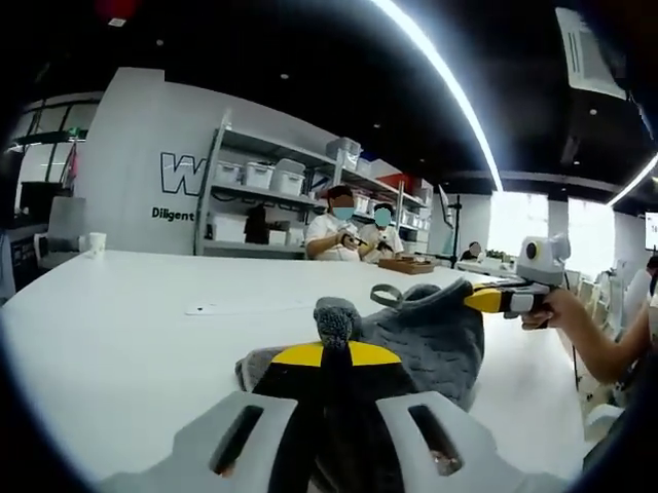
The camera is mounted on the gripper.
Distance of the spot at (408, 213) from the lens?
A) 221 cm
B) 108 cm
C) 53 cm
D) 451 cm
D) 451 cm

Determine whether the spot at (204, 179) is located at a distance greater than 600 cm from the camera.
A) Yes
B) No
B) No

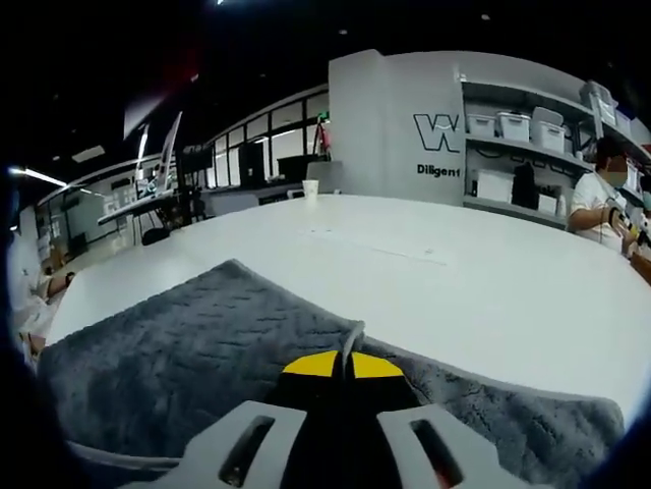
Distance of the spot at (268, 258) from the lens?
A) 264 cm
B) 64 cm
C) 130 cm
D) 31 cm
D) 31 cm

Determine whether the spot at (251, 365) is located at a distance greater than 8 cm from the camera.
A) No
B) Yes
B) Yes

